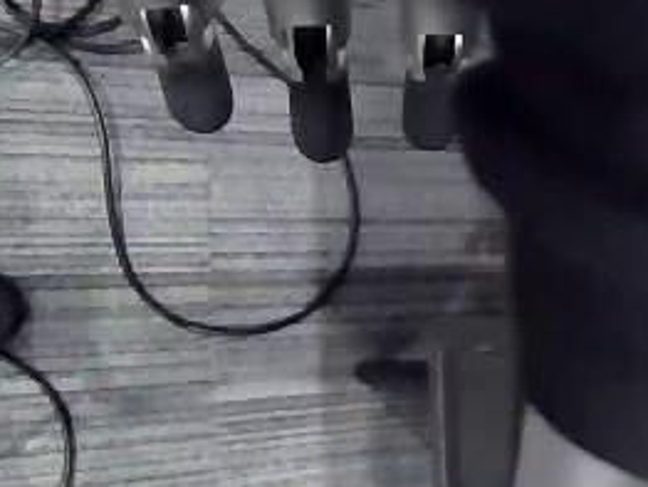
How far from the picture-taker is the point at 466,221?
25.77 inches

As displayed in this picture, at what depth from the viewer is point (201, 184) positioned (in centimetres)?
61.7

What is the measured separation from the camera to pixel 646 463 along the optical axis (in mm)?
58

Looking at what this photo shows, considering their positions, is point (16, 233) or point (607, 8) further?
point (16, 233)

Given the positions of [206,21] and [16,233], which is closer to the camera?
[206,21]

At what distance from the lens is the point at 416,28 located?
0.14m

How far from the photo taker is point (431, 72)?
15.3 centimetres

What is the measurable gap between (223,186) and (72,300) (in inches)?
5.64

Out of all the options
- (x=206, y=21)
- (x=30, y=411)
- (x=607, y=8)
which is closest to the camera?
(x=607, y=8)

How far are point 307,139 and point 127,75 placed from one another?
1.522 feet

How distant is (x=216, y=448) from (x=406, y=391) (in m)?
0.16

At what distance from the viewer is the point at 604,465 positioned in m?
0.06

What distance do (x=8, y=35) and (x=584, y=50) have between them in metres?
0.61

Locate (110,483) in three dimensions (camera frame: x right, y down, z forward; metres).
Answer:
(-0.159, 0.183, 0.589)

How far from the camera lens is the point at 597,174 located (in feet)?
0.16

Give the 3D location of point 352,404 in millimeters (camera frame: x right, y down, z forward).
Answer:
(26, 135, 625)

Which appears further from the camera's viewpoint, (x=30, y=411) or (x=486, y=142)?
(x=30, y=411)

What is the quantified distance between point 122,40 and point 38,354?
0.25 meters

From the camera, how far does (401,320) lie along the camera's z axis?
636 mm

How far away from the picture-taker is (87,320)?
0.60m

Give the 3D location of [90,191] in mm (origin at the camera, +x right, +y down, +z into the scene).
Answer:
(-176, -39, 602)

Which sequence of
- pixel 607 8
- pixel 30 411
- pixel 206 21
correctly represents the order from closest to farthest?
pixel 607 8 → pixel 206 21 → pixel 30 411

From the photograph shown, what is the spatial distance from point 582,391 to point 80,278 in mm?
576
